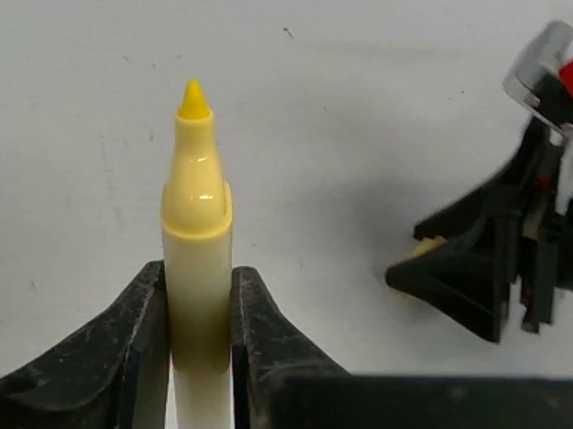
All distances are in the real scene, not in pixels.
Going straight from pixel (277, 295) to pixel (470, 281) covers 11 cm.
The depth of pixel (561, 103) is 27 cm.
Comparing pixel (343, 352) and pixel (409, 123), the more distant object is pixel (409, 123).
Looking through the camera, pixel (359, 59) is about 46 cm away.
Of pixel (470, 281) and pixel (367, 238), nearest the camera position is pixel (470, 281).
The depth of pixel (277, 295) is 37 cm.
